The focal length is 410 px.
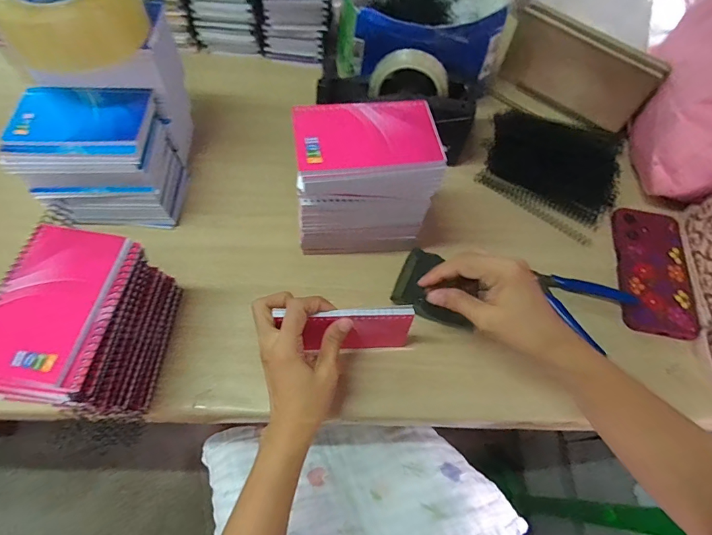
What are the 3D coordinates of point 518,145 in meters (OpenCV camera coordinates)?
(0.228, -0.171, 0.584)

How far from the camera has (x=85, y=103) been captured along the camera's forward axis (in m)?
0.44

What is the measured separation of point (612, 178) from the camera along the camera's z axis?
1.820ft

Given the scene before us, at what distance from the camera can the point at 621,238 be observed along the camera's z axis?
1.740 ft

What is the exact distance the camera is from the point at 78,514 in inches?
47.48

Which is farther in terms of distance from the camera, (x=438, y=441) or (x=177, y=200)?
(x=438, y=441)

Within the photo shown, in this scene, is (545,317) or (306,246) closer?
(545,317)

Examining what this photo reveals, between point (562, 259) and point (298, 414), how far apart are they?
1.237 feet

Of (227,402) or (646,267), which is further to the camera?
(646,267)

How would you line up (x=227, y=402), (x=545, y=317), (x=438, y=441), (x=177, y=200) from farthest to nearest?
(x=438, y=441), (x=177, y=200), (x=227, y=402), (x=545, y=317)

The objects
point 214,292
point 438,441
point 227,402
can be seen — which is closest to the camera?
point 227,402

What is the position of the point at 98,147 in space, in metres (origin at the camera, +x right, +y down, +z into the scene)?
(-0.260, -0.120, 0.414)

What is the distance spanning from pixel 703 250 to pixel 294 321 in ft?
1.64

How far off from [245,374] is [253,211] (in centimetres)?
21.2

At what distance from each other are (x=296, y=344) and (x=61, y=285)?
200mm

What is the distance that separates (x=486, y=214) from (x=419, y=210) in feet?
0.51

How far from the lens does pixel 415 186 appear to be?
395 millimetres

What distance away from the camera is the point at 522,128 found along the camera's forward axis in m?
0.59

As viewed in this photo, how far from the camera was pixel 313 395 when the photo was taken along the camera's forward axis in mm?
350

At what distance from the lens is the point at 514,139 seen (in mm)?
586

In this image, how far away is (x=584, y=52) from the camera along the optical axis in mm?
559

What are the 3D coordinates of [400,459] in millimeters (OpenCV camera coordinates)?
(60, 264, 558)

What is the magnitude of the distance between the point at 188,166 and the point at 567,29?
1.765ft
